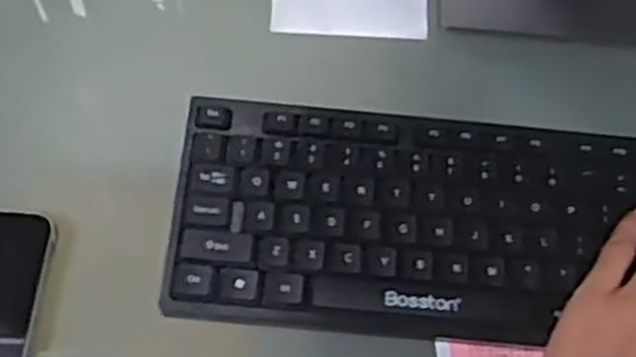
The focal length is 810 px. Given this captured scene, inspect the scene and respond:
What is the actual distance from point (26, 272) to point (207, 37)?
1.256ft

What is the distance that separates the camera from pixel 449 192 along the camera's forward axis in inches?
17.24

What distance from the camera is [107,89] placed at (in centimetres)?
78.8

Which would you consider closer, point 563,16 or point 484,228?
point 484,228

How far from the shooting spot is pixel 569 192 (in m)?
0.441

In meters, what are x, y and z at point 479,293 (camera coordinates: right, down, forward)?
(0.084, 0.060, 0.419)

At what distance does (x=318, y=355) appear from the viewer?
457 millimetres

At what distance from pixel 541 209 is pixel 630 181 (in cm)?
5.5

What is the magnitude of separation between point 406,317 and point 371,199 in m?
0.066

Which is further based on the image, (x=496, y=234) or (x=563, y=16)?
(x=563, y=16)

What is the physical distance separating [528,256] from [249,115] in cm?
17.2

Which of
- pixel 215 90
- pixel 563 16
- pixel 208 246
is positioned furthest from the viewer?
pixel 215 90

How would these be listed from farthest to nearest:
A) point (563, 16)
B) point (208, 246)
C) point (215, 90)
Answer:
point (215, 90), point (563, 16), point (208, 246)

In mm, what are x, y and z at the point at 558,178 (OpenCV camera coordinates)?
(132, 0, 446)

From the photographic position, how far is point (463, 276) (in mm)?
422

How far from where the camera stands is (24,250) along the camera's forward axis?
43.2 centimetres

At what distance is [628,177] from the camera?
1.470 feet

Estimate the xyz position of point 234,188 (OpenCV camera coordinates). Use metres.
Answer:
(-0.045, 0.006, 0.436)

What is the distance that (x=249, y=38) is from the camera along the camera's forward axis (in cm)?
75.5

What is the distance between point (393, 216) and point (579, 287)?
0.103 meters

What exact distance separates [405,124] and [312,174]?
61 mm

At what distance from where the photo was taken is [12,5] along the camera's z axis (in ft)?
2.393
